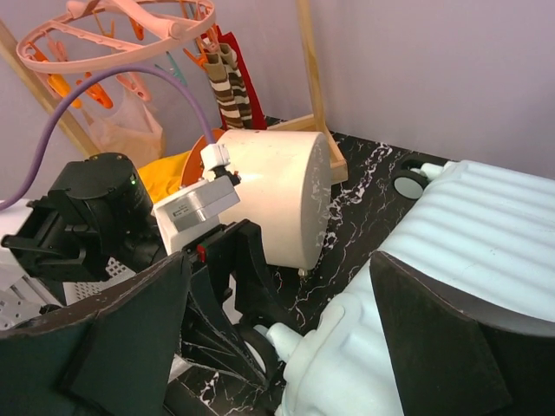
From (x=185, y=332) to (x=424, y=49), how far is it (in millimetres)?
655

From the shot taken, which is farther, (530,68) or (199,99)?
(199,99)

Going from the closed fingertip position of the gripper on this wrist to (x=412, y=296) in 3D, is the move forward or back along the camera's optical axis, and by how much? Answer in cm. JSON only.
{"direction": "back", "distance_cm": 5.0}

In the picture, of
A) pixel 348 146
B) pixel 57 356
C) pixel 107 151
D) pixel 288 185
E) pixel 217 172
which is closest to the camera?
pixel 57 356

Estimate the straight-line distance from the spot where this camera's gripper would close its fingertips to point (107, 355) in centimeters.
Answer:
8.2

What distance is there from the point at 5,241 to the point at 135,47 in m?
0.332

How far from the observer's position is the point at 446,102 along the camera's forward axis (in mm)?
697

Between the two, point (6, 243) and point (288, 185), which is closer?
point (6, 243)

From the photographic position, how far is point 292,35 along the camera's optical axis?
0.797m

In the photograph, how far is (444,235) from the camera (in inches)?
15.36

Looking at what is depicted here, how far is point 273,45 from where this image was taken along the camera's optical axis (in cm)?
85.2

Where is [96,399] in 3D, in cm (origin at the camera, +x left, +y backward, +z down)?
(4.1, -7.5, 4.2)

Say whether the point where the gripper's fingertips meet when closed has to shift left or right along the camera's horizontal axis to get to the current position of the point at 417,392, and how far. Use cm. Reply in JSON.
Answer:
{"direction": "right", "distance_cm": 4.1}

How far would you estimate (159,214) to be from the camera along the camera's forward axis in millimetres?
241

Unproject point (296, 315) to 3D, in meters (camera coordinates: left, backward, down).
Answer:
(-0.027, -0.612, 0.186)

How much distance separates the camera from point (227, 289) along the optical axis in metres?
0.302

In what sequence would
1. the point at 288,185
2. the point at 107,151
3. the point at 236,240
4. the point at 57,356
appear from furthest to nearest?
1. the point at 107,151
2. the point at 288,185
3. the point at 236,240
4. the point at 57,356

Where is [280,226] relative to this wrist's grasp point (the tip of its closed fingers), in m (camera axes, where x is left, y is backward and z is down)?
(-0.001, -0.357, 0.003)

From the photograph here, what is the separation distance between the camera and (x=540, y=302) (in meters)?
0.321

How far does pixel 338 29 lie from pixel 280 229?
1.588 ft

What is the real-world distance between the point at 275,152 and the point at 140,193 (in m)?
0.270

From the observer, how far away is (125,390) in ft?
0.288

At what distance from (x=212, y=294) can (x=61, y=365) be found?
0.666ft

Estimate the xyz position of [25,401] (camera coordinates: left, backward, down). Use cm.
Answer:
(4.4, -5.9, 3.3)

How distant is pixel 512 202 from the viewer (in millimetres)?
393

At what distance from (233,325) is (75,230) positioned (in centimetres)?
16.4

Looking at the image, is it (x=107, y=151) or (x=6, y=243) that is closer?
(x=6, y=243)
